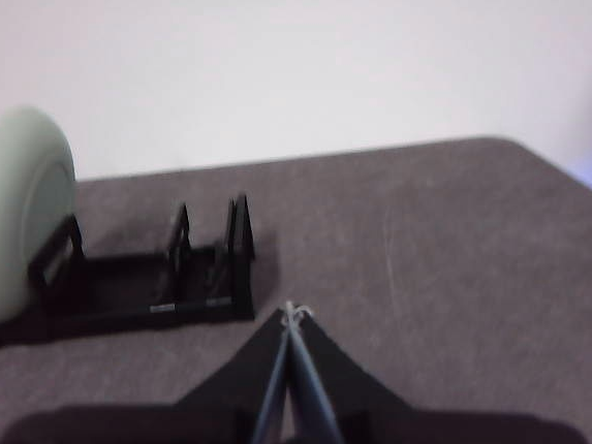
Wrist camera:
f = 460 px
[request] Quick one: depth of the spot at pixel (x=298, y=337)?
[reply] ~10.9 centimetres.
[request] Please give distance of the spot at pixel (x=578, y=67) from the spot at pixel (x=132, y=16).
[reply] ~70.1 centimetres.
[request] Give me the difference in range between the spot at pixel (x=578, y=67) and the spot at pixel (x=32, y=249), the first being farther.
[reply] ~36.9 centimetres.
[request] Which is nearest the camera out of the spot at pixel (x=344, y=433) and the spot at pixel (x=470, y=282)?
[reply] The spot at pixel (x=344, y=433).
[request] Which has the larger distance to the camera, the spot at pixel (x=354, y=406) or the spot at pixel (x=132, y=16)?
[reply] The spot at pixel (x=132, y=16).
